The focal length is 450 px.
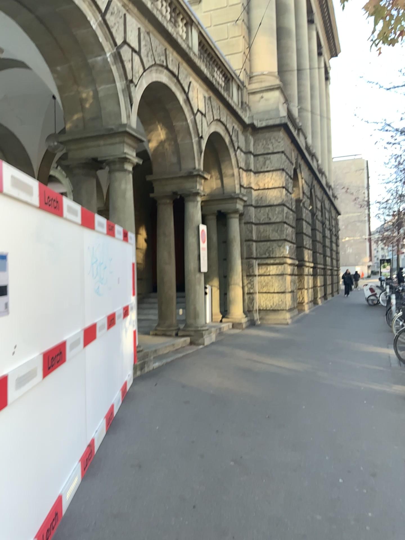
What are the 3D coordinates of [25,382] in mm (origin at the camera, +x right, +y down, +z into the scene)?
(-911, 608, 2332)

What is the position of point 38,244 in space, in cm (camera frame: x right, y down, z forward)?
(-91, -11, 251)

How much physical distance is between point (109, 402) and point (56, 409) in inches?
76.2

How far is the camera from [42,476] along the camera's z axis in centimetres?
257

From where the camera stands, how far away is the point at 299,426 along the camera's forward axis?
14.4 feet

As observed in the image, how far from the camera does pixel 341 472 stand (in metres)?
3.45

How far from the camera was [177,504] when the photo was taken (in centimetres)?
301

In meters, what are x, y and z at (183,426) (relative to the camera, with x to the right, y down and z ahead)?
(-0.18, 1.59, 4.43)

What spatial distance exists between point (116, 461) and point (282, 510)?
142 cm

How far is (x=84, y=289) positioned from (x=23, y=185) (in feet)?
4.87

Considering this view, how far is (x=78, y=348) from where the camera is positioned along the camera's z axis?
3.44 metres

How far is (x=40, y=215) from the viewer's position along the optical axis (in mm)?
2570

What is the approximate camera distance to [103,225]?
4.72 meters

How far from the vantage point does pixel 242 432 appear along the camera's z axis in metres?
4.26

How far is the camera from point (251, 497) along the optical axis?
10.1 ft

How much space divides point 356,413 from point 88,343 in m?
2.89
